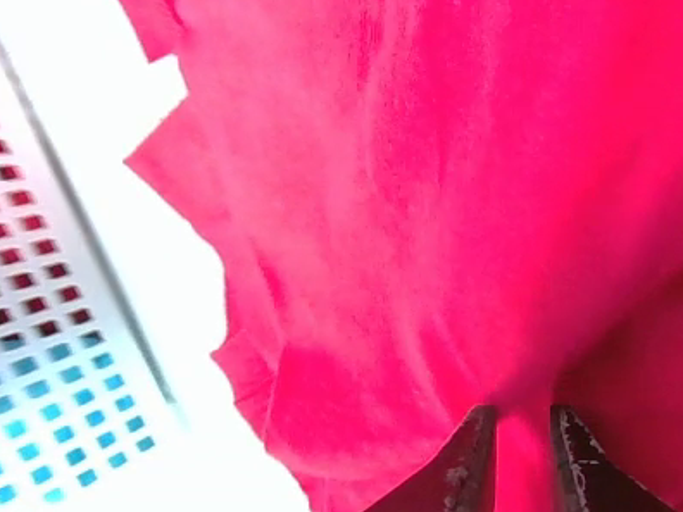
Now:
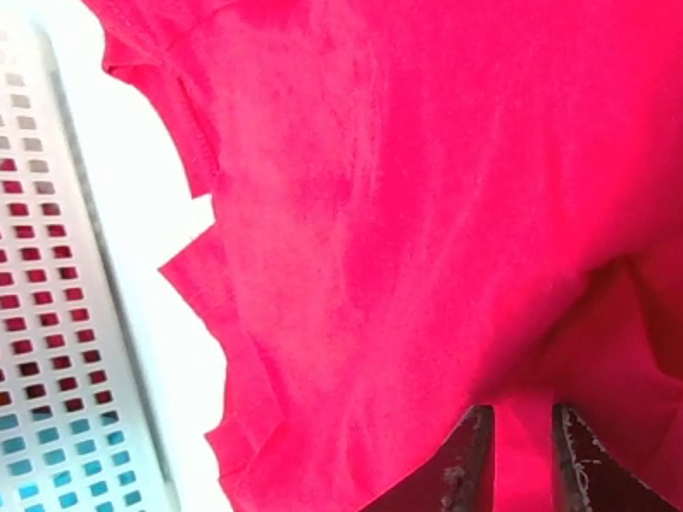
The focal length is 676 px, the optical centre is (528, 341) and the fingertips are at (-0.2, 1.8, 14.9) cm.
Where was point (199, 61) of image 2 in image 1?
out of view
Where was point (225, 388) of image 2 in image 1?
[226, 301]
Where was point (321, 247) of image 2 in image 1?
[343, 117]
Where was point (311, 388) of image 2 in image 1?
[335, 301]
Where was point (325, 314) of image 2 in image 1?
[348, 208]
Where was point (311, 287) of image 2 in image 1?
[329, 172]
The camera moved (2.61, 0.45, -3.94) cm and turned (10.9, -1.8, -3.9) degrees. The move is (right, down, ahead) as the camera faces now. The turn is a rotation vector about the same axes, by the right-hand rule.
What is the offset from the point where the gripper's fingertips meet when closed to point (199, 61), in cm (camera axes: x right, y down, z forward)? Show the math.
Match in image 1: out of view, so can't triangulate
Estimated depth ≈ 22.3 cm
Right of the camera ≈ -11.0 cm
Down from the camera ≈ -9.4 cm
Offset = (right, down, depth) − fingertips = (-11.0, -9.4, 22.3) − (-0.2, 1.8, 14.9) = (-10.8, -11.2, 7.4) cm
Would the fingertips close on that exact spot? no
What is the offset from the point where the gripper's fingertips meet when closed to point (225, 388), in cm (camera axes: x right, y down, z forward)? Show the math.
Match in image 1: (226, 301)
Lens distortion: small
Without the rotation = (226, 301) rotated by (-10.9, 1.8, 3.9) degrees = (249, 410)
Shift in x = 249 − 225 = 24 px
Pixels from centre = 249 − 528 = -279 px
Depth = (focal length × move right − pixels from centre × move ahead) / shift = (676 × 2.61 − (-279) × (-3.94)) / 24 = (1764.36 − 1099.26) / 24 = 665.1 / 24 = 27.7 cm
Right of the camera = (x − centre x) × depth / focal length = (225 − 528) × 27.7 / 676 = -12.4 cm
Down from the camera = (y − centre y) × depth / focal length = (388 − 341) × 27.7 / 676 = 1.9 cm
Offset = (right, down, depth) − fingertips = (-12.4, 1.9, 27.7) − (-0.2, 1.8, 14.9) = (-12.2, 0.1, 12.8) cm
Would the fingertips close on that exact spot? no
